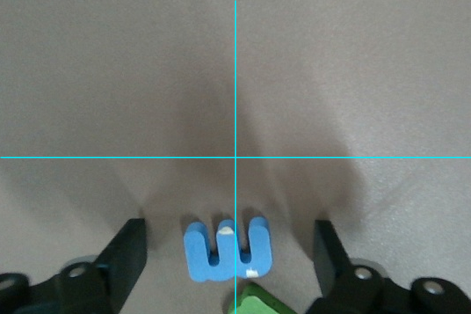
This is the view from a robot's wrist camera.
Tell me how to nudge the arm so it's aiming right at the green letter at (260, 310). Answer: right: 1.5 centimeters, down: 2.0 centimeters
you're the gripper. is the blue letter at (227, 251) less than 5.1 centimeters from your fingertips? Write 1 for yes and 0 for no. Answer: 1
